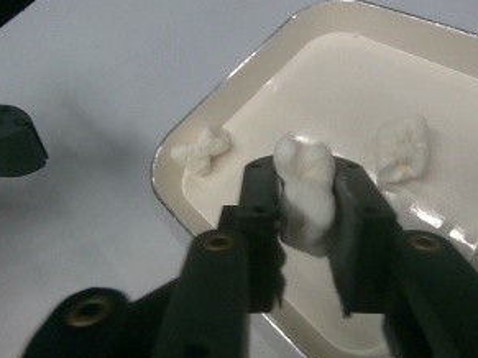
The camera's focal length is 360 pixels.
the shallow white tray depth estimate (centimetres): 19.2
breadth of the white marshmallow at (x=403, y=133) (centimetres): 2.0
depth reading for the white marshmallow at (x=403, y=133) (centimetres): 14.9
